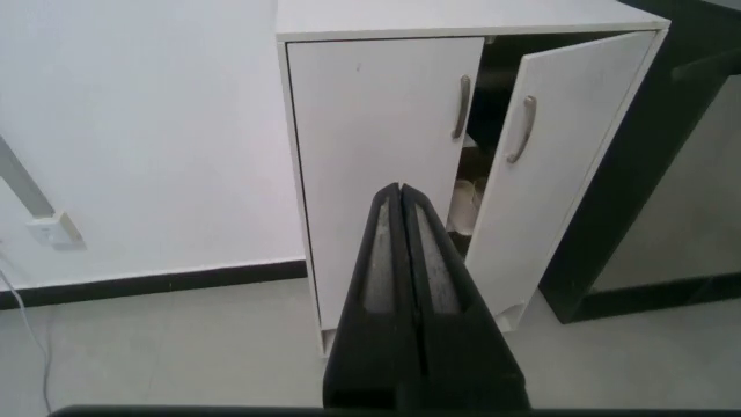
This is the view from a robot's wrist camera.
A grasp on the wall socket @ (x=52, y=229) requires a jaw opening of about 0.079 m.
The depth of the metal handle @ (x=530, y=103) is 0.433 m.
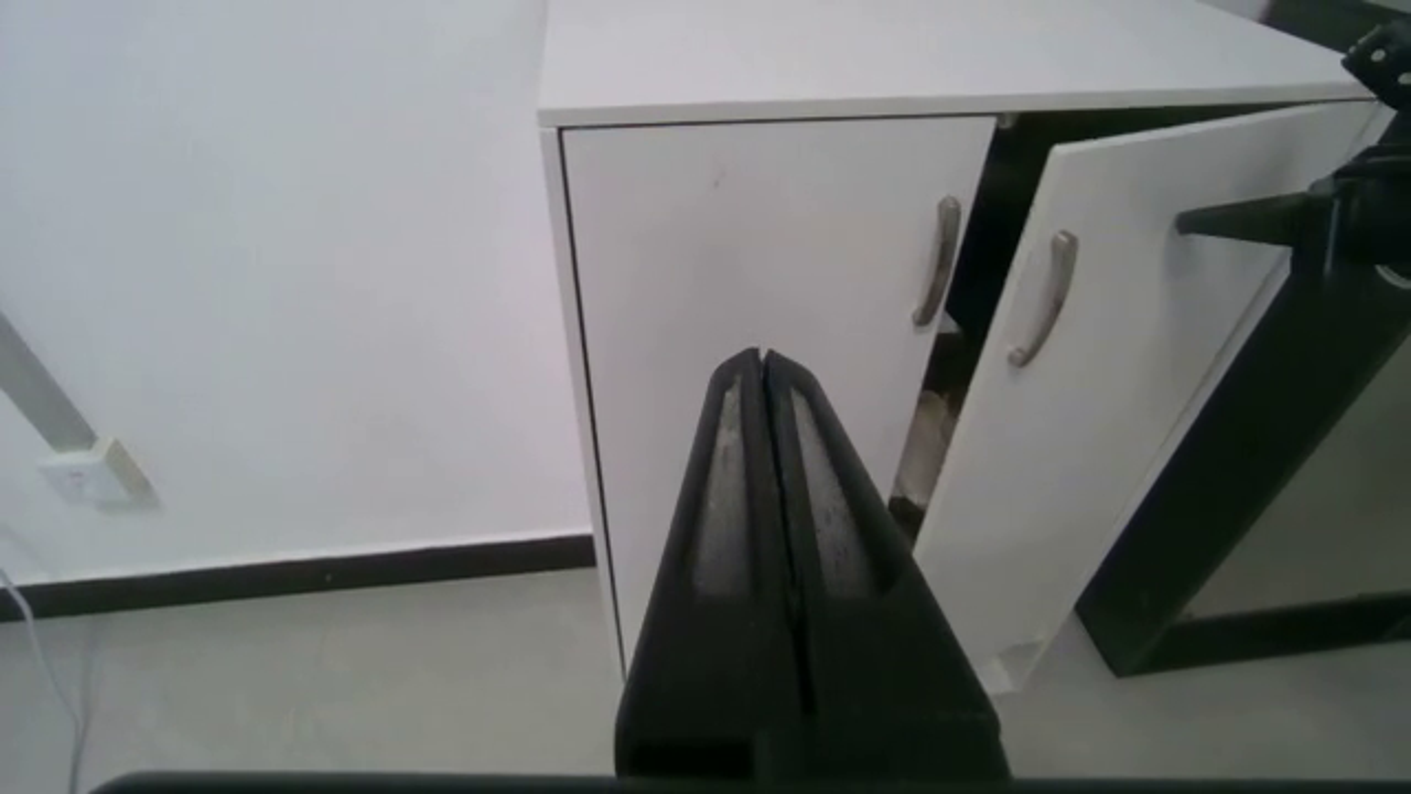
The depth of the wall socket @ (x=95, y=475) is 0.696 m.
